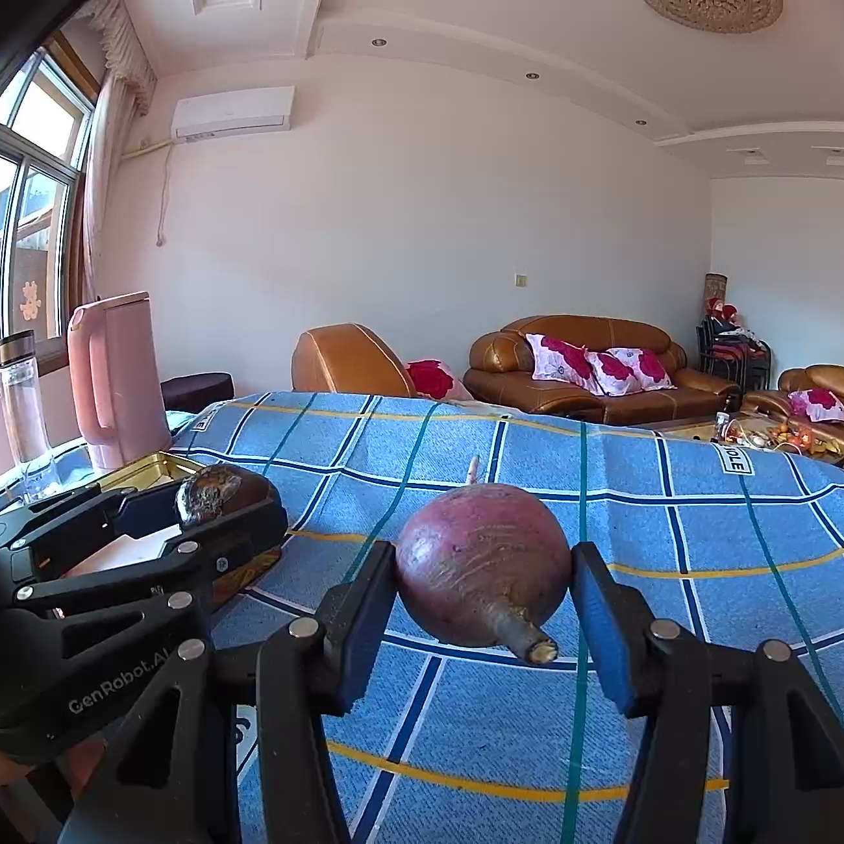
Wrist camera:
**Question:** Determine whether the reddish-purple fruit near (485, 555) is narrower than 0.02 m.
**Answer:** no

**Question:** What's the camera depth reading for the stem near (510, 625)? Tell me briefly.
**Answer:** 0.087 m.

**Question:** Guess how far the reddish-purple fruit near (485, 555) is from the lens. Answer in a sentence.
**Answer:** Its depth is about 0.096 m.

